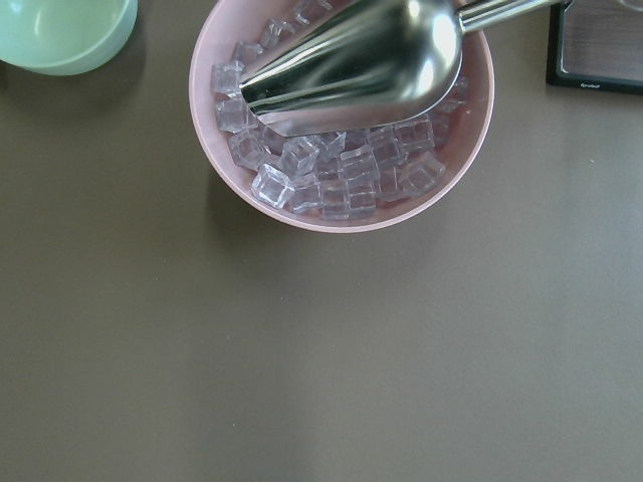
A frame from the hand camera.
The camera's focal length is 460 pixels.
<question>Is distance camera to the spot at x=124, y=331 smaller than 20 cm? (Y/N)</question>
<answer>N</answer>
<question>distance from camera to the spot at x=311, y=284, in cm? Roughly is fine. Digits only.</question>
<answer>39</answer>
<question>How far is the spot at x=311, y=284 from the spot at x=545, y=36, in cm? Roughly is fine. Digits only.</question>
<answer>30</answer>
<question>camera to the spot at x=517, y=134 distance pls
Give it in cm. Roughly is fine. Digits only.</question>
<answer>40</answer>
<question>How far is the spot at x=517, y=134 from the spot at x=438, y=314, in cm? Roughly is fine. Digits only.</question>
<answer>17</answer>
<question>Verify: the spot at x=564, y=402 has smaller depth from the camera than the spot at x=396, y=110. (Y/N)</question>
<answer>N</answer>
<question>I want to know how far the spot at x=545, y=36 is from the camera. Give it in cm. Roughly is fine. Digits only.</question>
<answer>40</answer>
